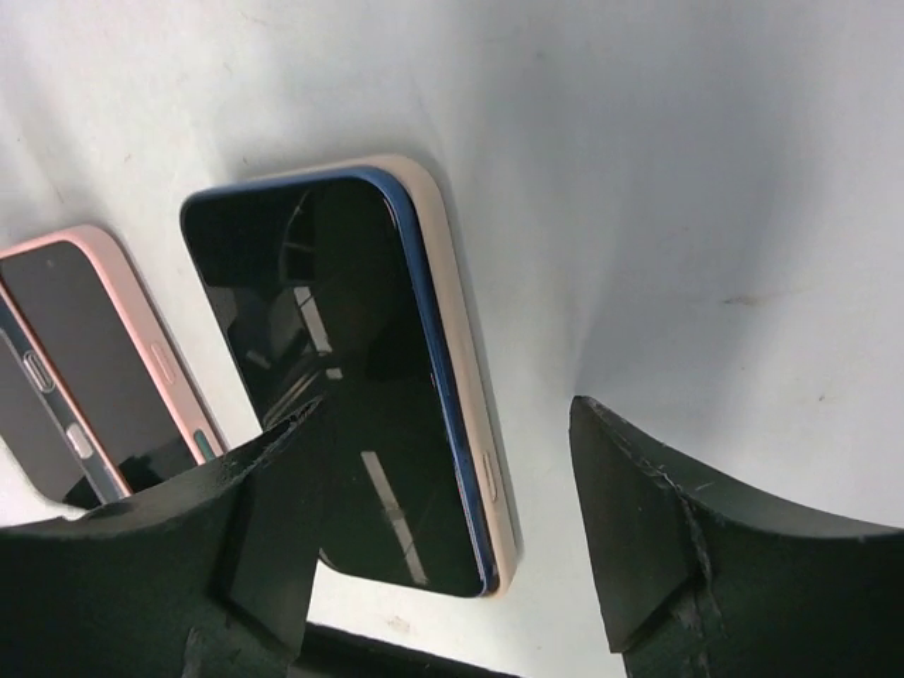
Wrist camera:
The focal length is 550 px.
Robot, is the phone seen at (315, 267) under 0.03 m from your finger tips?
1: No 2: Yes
1
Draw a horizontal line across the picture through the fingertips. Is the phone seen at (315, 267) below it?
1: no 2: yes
1
